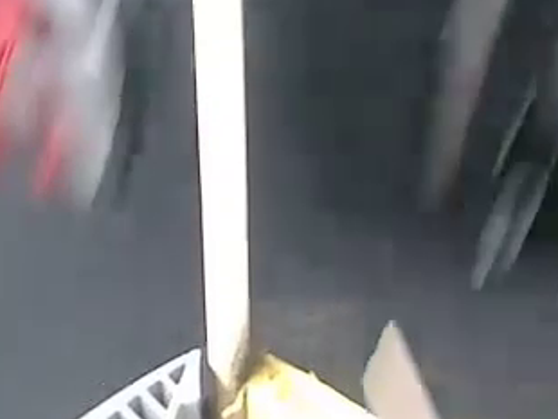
| the spot at <384, 254> depth estimate | 547 mm |
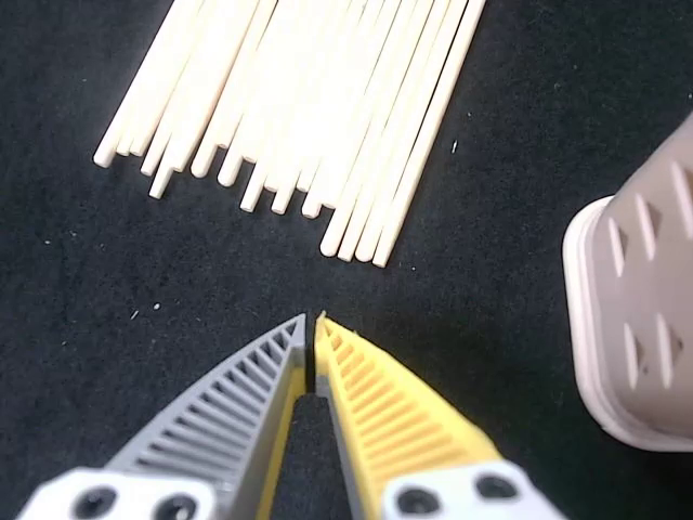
| the chopsticks at <315, 98> depth estimate | 174 mm |
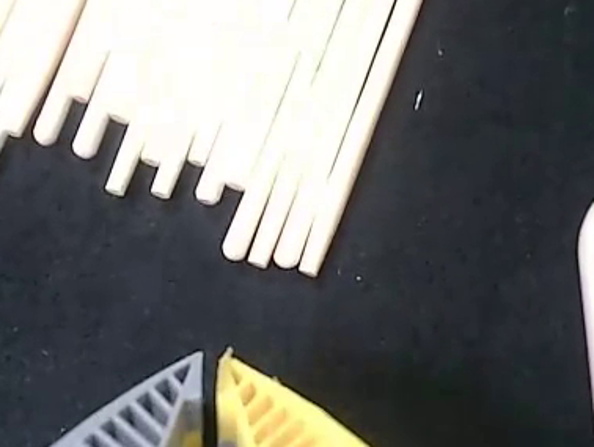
| the chopsticks at <201, 40> depth estimate | 174 mm |
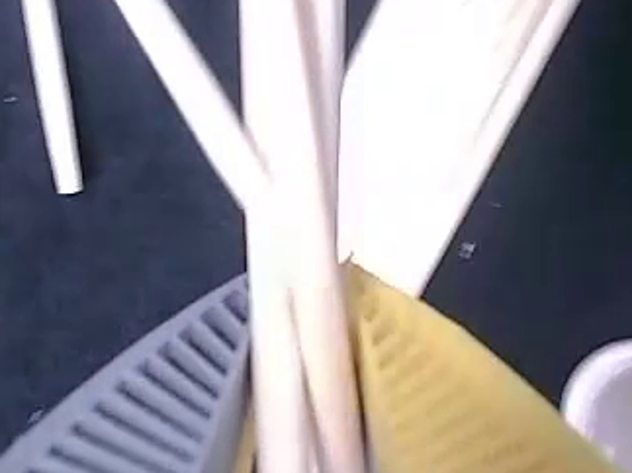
| the spot at <20, 8> depth estimate | 203 mm |
